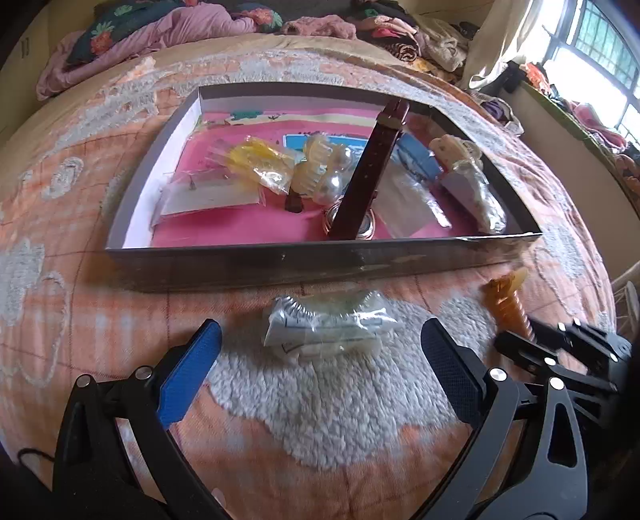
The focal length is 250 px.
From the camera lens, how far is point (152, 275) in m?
0.10

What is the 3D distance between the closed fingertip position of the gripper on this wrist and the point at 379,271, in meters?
0.04

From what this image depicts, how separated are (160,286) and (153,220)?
48mm

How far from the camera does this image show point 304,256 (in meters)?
0.11

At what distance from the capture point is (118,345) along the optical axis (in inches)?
3.68

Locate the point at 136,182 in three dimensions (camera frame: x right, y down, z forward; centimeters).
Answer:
(-10.9, -4.3, 11.2)

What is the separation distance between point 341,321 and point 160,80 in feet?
1.78

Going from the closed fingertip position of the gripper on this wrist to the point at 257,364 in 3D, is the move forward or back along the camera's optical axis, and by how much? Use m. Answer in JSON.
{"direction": "back", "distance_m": 0.022}

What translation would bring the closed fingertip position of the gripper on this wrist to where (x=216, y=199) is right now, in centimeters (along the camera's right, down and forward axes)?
(-6.2, -6.8, 0.7)

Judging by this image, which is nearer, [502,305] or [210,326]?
[210,326]

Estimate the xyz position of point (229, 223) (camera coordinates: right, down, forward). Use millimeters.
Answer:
(-55, -19, 144)

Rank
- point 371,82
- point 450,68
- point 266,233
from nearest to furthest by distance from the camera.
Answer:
1. point 266,233
2. point 371,82
3. point 450,68

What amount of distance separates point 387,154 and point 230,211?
0.333 feet

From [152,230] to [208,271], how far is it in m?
0.06

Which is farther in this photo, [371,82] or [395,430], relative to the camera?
[371,82]

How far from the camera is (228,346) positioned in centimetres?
11.0

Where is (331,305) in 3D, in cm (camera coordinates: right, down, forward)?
(0.5, 2.4, 11.5)

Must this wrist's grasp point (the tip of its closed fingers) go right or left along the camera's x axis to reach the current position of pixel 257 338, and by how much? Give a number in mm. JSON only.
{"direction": "left", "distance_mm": 31}

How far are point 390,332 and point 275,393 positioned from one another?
0.230 ft

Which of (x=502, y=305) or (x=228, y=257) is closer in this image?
(x=228, y=257)

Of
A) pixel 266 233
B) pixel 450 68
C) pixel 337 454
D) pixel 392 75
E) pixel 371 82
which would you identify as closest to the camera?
pixel 337 454

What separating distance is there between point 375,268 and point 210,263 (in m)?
0.08

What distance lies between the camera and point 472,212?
0.558 feet

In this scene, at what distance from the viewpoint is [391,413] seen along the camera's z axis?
10.3 centimetres

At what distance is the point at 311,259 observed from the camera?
10.9cm

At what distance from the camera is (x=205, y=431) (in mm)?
85

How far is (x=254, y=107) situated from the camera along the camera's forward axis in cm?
23.5
